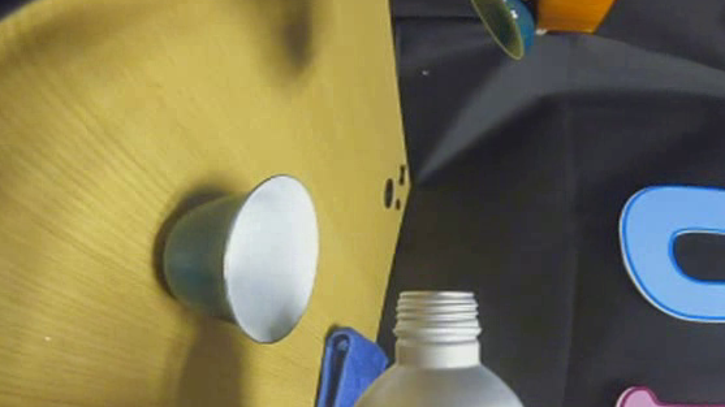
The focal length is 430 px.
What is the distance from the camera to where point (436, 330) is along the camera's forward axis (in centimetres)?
11.7

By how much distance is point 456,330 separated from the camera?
4.62 inches

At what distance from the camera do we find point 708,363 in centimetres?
35.9

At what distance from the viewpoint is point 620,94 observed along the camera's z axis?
24.44 inches

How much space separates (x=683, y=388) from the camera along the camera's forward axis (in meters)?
0.35

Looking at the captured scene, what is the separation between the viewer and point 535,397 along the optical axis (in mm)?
437
